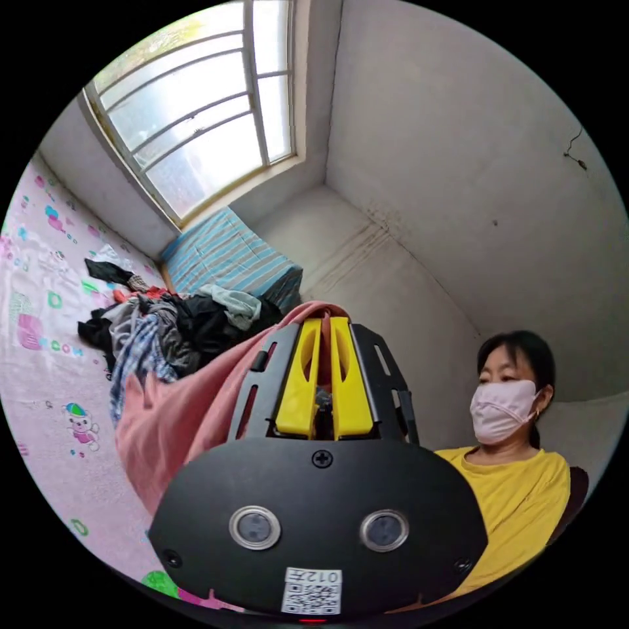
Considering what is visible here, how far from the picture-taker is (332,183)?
8.101 feet

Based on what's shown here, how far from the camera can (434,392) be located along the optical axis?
76.98 inches

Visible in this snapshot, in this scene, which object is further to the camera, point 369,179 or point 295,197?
point 295,197

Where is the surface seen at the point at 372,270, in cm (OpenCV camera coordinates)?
(72.3, -63.8, 228.6)

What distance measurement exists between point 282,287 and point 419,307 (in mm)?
1786

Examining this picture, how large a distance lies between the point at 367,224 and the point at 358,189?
0.54 meters

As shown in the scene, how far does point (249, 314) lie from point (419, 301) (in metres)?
2.15

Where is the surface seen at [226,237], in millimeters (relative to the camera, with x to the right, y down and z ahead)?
(-892, -809, 1579)

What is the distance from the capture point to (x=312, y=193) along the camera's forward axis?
2.55 meters

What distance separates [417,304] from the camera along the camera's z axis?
7.294ft

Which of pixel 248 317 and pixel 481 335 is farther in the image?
pixel 481 335

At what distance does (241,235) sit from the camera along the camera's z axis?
62.90 inches

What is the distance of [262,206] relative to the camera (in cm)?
218.0

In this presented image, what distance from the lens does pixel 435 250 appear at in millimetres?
2006

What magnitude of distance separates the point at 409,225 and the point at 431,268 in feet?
2.27

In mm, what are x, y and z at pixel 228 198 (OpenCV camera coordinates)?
(-1058, -1442, 1768)

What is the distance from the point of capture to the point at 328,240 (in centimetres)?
234.8

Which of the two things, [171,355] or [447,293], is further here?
[447,293]

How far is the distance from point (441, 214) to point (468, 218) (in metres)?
0.32

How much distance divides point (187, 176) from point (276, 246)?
139.6 cm

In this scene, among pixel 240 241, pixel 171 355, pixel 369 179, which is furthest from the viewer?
pixel 369 179

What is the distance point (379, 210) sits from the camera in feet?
7.42

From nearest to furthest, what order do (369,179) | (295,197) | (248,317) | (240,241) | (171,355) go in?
(171,355) < (248,317) < (240,241) < (369,179) < (295,197)
